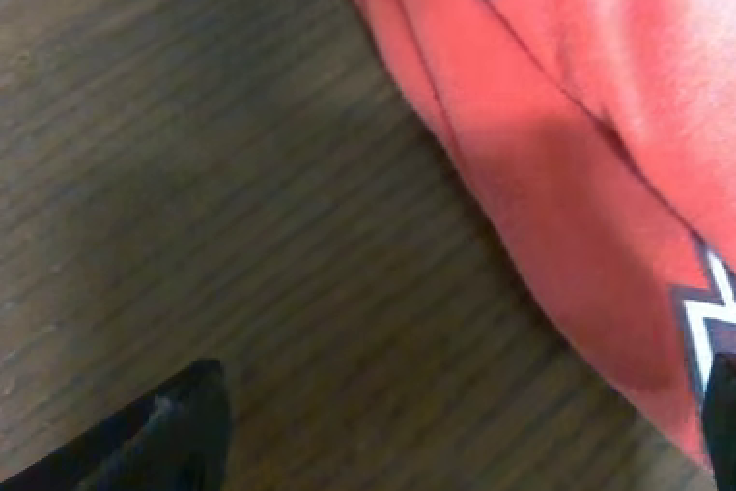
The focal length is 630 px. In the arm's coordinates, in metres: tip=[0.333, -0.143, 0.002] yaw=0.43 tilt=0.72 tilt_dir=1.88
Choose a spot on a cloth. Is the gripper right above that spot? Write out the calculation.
Cloth: at (603, 273)
Going straight down, the gripper lands at: (450, 404)
Offset right in the picture: about 0.026 m
Offset up in the picture: about 0.022 m
Picture right, in the arm's axes = (cos(yaw), sin(yaw)) = (cos(0.43), sin(0.43)) = (0.909, 0.417)
Picture up, in the arm's axes = (-sin(yaw), cos(yaw)) = (-0.417, 0.909)
Move = offset right * picture right + offset up * picture up = 0.026 * (0.909, 0.417) + 0.022 * (-0.417, 0.909) = (0.014, 0.031) m
Goal = tip + move = (0.333, -0.143) + (0.014, 0.031) = (0.347, -0.112) m
Length of the move = sqrt(0.014^2 + 0.031^2) = 0.034 m
Lined up (within 0.02 m)? 0.034 >= 0.02, so no
